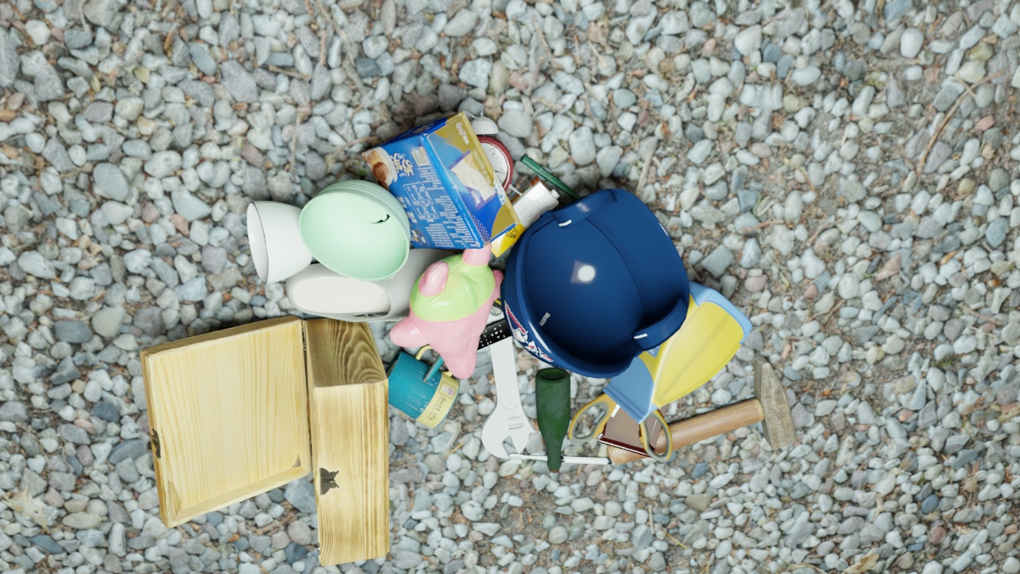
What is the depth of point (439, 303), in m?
0.964
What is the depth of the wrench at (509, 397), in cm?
115.5
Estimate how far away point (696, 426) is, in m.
1.169
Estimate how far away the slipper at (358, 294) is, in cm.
105.3
